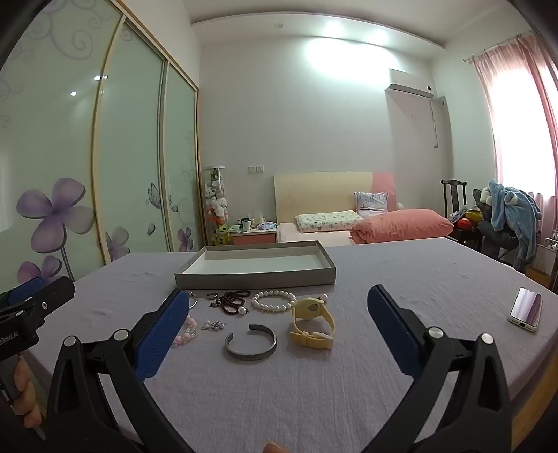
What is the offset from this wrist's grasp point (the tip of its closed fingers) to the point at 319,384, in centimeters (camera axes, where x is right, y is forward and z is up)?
(4.1, 4.5, -12.6)

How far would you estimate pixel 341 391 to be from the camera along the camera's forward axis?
16.0cm

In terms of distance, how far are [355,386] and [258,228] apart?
214.5 centimetres

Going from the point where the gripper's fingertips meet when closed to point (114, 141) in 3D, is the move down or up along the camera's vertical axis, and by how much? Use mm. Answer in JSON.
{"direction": "up", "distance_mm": 557}

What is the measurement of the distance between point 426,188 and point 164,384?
3230mm

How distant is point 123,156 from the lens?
1.060m

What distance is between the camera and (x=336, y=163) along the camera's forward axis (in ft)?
7.917

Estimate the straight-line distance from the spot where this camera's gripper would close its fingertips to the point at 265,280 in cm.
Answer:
27.7

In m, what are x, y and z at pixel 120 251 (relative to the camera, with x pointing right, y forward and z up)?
(-0.948, 1.032, -0.151)

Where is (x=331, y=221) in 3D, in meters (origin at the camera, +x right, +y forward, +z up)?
(0.512, 2.037, 0.050)

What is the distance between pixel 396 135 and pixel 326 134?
98.0cm

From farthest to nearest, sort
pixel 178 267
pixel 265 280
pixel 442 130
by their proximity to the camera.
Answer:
pixel 442 130 → pixel 178 267 → pixel 265 280

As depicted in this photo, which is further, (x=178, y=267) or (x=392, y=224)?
(x=392, y=224)

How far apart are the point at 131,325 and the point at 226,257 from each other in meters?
0.345

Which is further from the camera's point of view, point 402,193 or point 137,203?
point 402,193

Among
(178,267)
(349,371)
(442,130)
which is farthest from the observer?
(442,130)

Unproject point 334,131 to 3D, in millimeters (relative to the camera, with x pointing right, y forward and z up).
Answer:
(674, 2345, 1143)

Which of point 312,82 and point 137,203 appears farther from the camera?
point 312,82

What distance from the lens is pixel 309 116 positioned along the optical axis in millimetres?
2314

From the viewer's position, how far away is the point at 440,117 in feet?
7.386

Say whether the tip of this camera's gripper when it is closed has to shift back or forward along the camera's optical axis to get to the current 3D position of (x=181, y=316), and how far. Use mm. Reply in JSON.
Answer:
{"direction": "back", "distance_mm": 38}

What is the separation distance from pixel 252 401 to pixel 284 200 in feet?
7.568

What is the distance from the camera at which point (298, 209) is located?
2.428m

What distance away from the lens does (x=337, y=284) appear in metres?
0.399

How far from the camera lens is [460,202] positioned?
205.7cm

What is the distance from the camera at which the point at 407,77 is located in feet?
6.645

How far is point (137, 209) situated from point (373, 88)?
2.970 m
